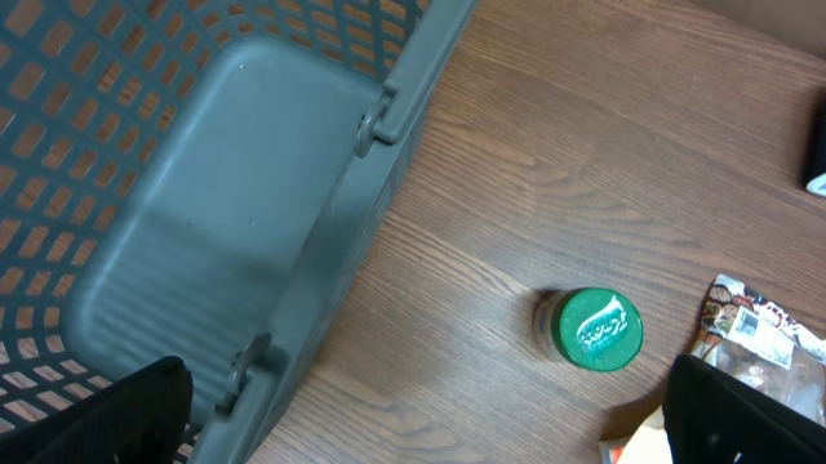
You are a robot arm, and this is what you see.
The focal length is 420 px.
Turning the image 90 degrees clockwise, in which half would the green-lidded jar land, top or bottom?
bottom
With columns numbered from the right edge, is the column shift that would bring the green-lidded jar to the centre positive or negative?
positive
